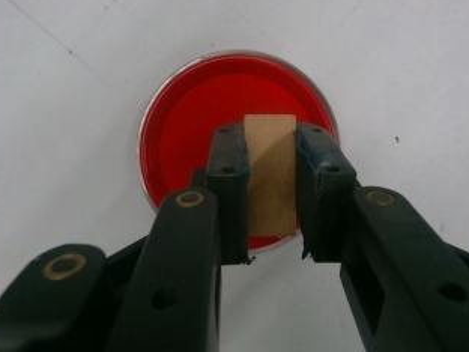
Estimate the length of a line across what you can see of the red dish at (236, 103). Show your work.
Physical span ~ 7.1 cm
Opposite edges: (139, 148), (310, 81)
Apparent span = sqrt((310 - 139)**2 + (148 - 81)**2) = 184 px
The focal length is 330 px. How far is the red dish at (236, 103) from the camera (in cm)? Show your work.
Depth = focal length * physical span / apparent span = 330 * 7.1 / 184 = 12.7 cm
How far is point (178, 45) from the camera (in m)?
0.141
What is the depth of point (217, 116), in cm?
12.9
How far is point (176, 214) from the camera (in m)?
0.072
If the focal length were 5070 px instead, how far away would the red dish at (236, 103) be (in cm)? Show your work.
Depth = focal length * physical span / apparent span = 5070 * 7.1 / 184 = 195.6 cm
